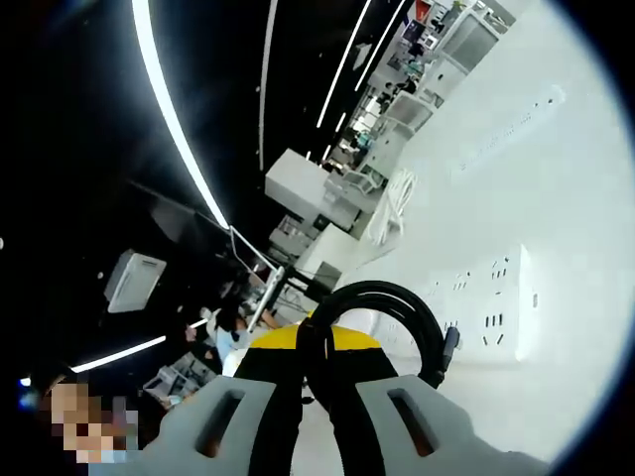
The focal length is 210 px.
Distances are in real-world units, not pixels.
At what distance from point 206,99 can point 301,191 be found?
10.269ft

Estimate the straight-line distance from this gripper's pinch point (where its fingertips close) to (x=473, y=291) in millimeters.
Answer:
186

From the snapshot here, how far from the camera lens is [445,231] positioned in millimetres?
315

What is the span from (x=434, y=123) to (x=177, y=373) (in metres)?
5.26

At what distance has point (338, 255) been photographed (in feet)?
7.58

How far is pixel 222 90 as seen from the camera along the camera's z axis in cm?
211.5

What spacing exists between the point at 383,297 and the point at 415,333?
3.0 centimetres

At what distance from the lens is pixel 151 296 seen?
3.14 m

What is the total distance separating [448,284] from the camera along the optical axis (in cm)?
24.4

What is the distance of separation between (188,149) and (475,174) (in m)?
2.77

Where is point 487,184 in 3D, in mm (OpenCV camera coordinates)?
(277, -85, 249)

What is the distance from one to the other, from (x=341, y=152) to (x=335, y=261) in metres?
3.83

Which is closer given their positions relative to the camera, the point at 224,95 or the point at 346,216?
the point at 224,95

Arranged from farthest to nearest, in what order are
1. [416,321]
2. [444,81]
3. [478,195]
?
[444,81], [478,195], [416,321]

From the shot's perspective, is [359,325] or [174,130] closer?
[359,325]

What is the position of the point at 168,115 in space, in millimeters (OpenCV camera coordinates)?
(-1642, -1351, 1596)

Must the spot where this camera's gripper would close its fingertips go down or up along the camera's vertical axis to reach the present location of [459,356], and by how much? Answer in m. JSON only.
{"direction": "down", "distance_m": 0.072}

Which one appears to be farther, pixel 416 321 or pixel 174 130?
pixel 174 130

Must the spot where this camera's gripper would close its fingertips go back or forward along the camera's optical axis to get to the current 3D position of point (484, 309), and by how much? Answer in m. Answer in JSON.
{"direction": "forward", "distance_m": 0.034}

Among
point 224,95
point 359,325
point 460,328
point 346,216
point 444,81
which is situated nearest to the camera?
point 460,328

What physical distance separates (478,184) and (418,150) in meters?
0.59

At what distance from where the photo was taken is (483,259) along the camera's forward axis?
0.658 feet

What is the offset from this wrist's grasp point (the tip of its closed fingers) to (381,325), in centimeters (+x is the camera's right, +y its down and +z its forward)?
(10.8, 10.7, 22.2)

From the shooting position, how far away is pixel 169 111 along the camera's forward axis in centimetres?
157.6

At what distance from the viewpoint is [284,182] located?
16.109ft

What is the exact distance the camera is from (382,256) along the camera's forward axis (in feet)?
1.74

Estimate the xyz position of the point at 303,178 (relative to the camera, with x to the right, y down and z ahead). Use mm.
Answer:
(-323, -1428, 4905)
